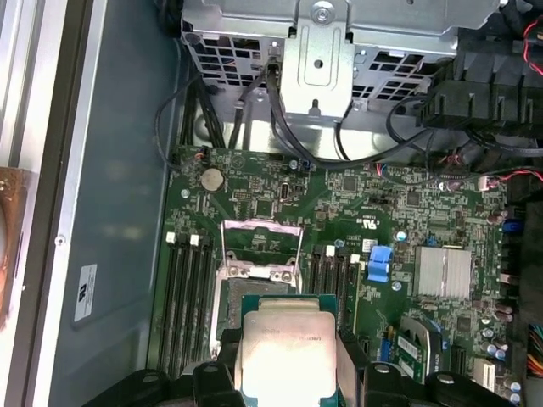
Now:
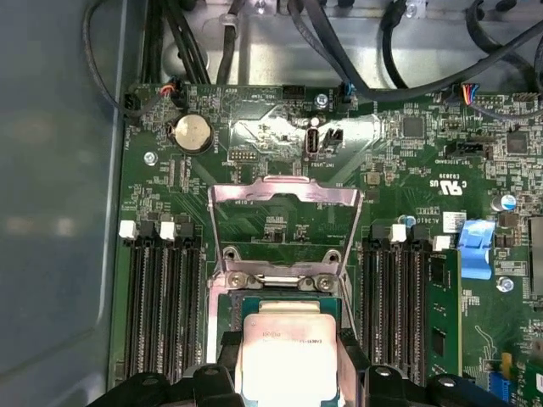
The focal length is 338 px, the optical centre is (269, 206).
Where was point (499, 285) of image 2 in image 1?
[393, 286]
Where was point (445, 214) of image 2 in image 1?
[364, 240]
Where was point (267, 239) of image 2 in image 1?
[253, 248]
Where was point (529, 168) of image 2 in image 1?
[419, 215]
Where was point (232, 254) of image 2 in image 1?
[231, 256]
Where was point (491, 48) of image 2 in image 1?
[399, 140]
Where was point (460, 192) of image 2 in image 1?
[374, 227]
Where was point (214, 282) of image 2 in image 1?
[219, 272]
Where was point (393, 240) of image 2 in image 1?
[327, 254]
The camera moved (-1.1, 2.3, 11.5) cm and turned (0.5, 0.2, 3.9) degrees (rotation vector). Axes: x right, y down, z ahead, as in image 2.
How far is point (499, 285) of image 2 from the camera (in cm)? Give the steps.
Match in image 1: (393, 286)
Lens distortion: small
Without the rotation = (393, 286) rotated by (-0.5, -0.2, -3.9) degrees = (397, 280)
Parallax in x = 397 - 499 = -102 px
Pixels from centre = 397 - 269 = 128 px
Depth = (focal length · move right - pixels from centre · move ahead) / parallax = (338 · (-1.1) - 128 · 11.5) / (-102) = (-371.8 - 1472) / (-102) = -1843.8 / (-102) = 18.1 cm
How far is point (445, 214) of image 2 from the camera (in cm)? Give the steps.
Match in image 1: (364, 240)
Lens distortion: small
Without the rotation = (364, 240) rotated by (-0.5, -0.2, -3.9) degrees = (365, 236)
Parallax in x = 365 - 445 = -80 px
Pixels from centre = 365 - 269 = 96 px
Depth = (focal length · move right - pixels from centre · move ahead) / parallax = (338 · (-1.1) - 96 · 11.5) / (-80) = (-371.8 - 1104) / (-80) = -1475.8 / (-80) = 18.4 cm
